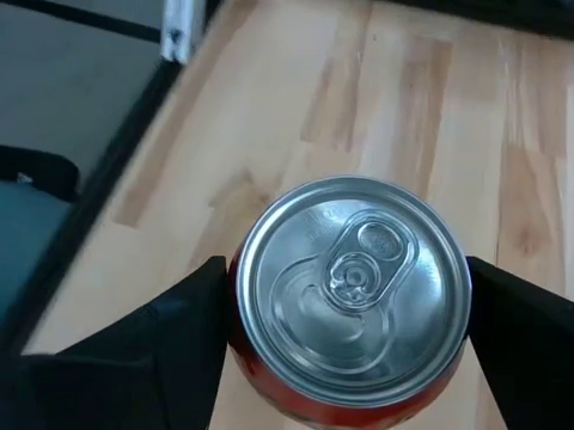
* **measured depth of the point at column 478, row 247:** 22.2cm
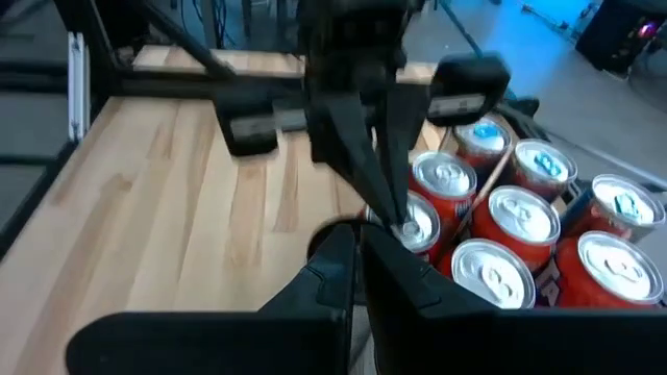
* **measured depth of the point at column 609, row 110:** 246.8cm
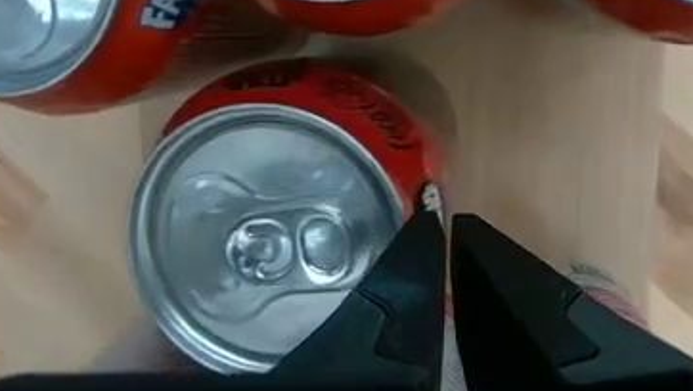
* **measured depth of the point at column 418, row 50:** 22.4cm
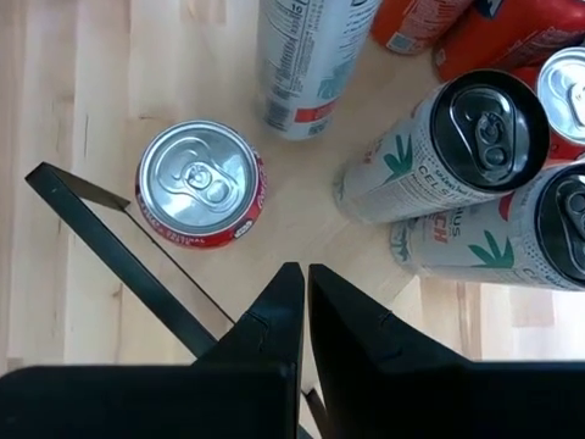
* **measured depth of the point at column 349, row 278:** 31.6cm
